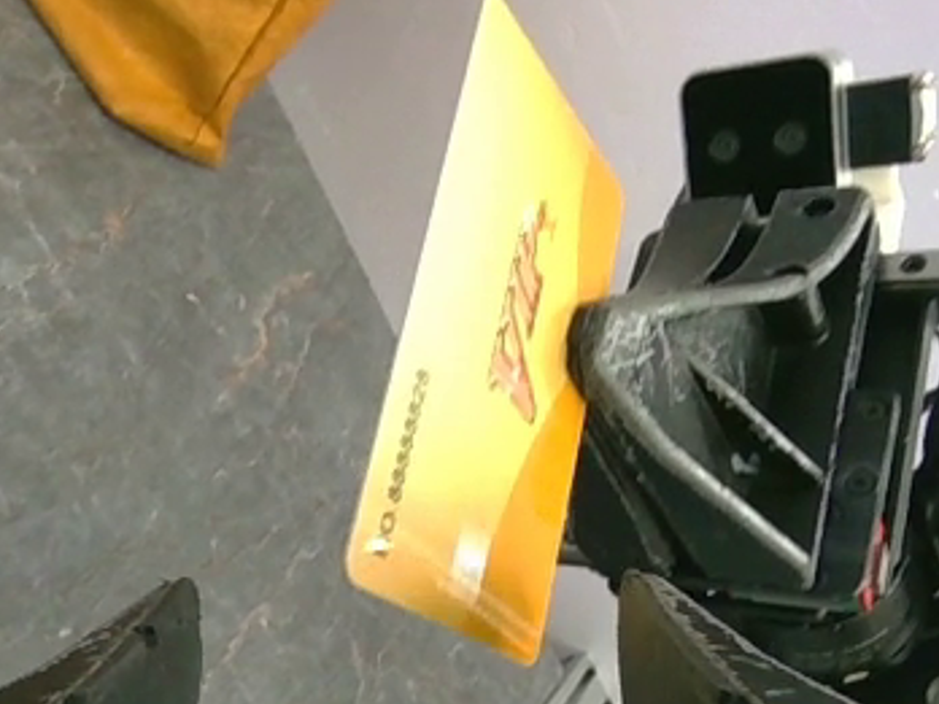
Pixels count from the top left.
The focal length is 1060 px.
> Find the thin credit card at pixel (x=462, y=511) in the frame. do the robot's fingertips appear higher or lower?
Lower.
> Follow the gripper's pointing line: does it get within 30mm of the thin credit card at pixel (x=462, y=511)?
Yes.
